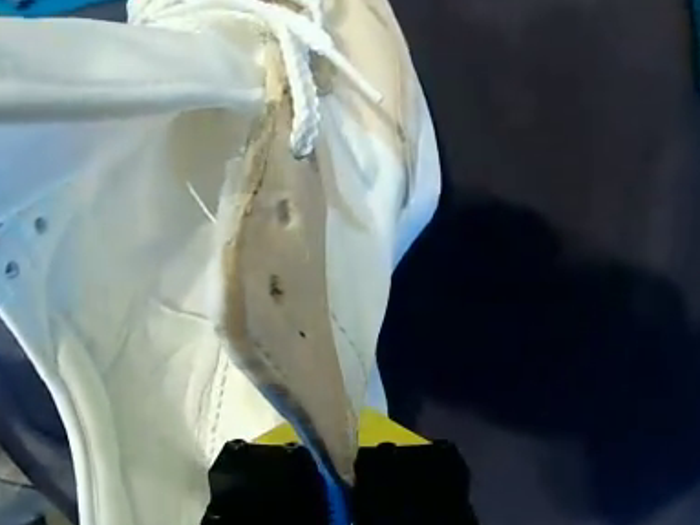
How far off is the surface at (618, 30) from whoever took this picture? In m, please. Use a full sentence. Seen from the camera, the surface at (618, 30) lies at a depth of 0.175 m.
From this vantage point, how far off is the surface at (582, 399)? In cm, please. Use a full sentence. The surface at (582, 399) is at a depth of 19.3 cm.
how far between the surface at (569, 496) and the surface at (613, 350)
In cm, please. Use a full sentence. The Euclidean distance from the surface at (569, 496) to the surface at (613, 350) measures 10.6 cm.
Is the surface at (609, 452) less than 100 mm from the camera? no
